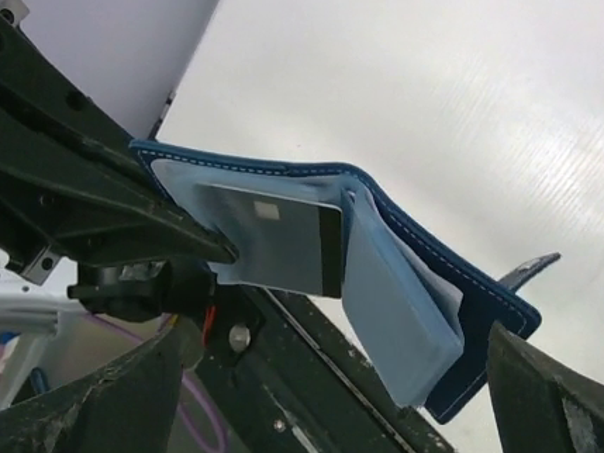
Q: Is the point at (x=362, y=69) out past 8.6 inches from the camera?
A) No
B) Yes
A: B
Q: I need to know: is the point at (x=549, y=305) nearer the camera than the point at (x=138, y=242) is?
A) Yes
B) No
A: B
Q: camera to the point at (x=85, y=404) distance pls
A) 2 inches
B) 4 inches
A: B
